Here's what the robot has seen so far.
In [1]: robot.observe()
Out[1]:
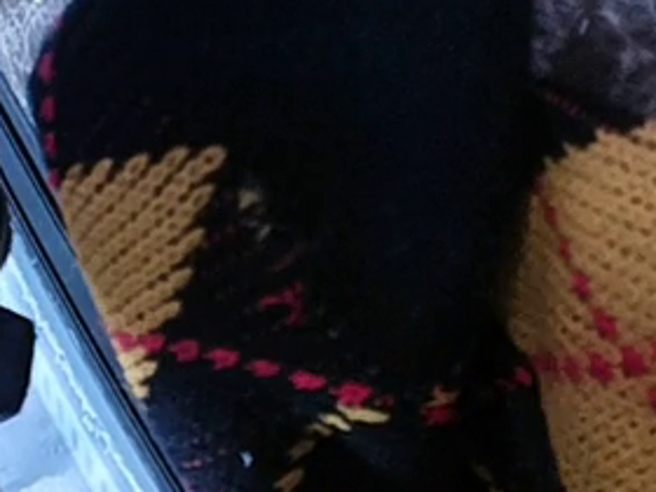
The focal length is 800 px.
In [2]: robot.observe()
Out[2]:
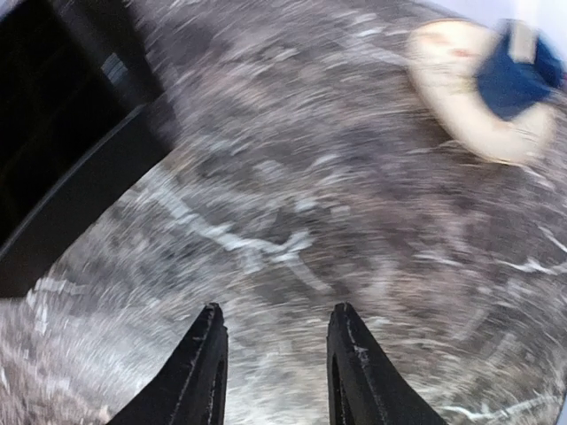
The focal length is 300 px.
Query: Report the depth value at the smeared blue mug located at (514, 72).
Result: 20.4cm
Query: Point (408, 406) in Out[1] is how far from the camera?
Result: 6.5cm
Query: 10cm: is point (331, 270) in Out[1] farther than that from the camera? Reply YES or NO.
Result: NO
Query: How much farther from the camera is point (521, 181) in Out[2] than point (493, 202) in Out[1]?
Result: 20.8cm
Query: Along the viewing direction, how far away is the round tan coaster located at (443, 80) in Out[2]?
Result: 27.3cm
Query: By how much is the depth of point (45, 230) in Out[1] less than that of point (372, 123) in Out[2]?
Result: 6.2cm
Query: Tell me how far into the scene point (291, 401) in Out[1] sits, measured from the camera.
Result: 6.8cm
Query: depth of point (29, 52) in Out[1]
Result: 17.9cm
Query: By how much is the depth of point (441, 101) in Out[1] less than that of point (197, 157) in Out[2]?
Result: 21.5cm
